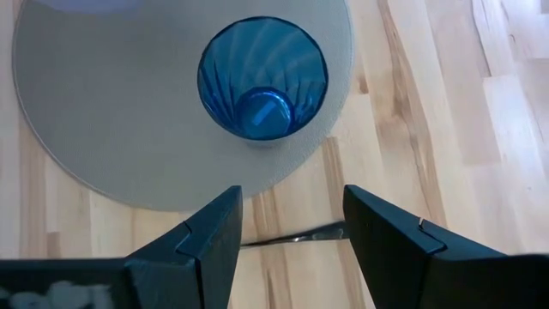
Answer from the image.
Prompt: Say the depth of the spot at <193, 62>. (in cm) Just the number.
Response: 30.7

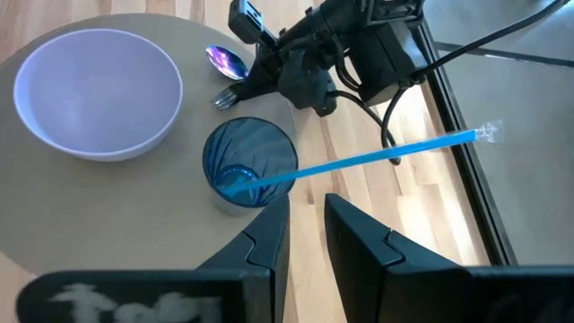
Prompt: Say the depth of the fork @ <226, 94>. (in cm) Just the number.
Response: 40.2

